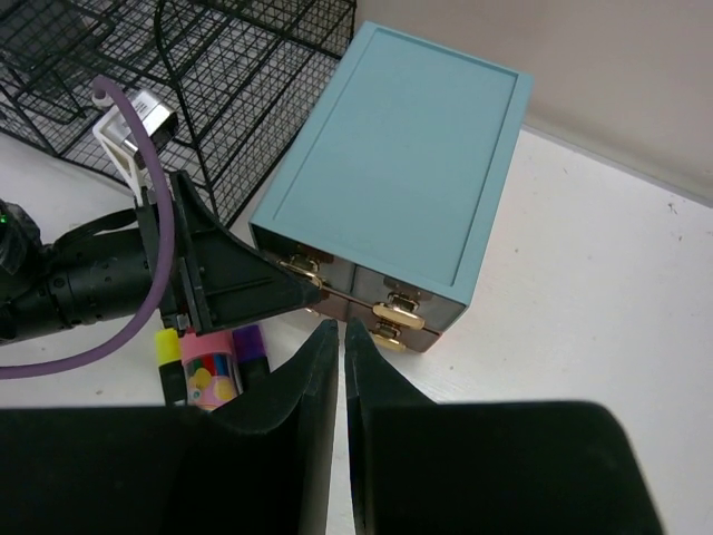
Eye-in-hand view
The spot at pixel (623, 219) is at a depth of 19.8 inches.
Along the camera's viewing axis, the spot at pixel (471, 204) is 12.9 inches out.
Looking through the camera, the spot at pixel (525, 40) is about 19.0 inches away.
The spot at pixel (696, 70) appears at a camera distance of 16.9 inches.
